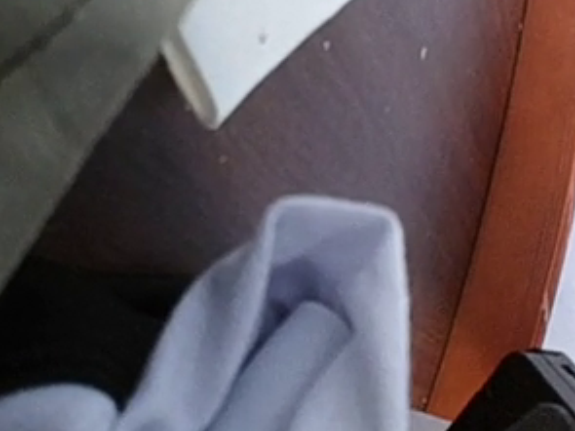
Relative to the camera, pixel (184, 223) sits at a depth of 0.111 m.
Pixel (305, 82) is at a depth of 0.140 m.
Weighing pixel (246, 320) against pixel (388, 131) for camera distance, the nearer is pixel (246, 320).
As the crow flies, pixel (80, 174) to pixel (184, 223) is 0.028 m.
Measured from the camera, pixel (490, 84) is 0.335 m away.
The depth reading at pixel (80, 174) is 0.087 m.
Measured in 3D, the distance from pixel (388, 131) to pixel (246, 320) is 0.140 m.
